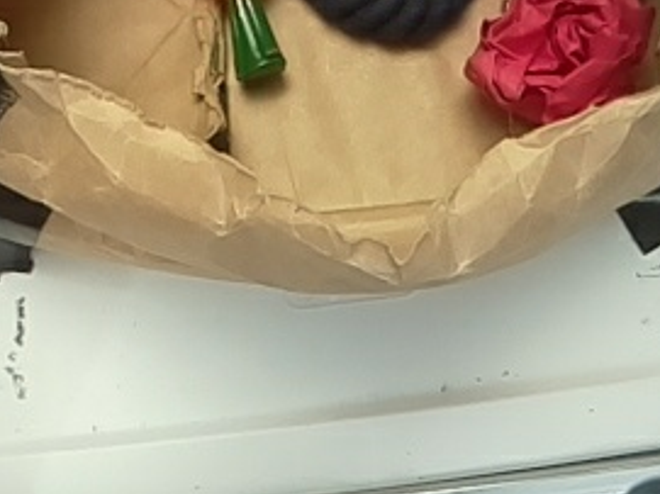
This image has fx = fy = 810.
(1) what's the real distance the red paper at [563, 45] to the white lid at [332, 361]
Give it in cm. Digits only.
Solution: 13
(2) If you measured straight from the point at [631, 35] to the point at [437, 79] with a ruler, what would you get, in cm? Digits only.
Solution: 7
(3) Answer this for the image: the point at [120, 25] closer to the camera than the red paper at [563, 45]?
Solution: no
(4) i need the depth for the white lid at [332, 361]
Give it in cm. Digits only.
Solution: 29
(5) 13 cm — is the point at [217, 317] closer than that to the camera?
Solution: no
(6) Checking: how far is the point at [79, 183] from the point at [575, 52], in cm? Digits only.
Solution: 16
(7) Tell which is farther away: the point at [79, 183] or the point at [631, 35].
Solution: point at [631, 35]
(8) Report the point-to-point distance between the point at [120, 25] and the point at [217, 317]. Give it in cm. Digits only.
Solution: 12
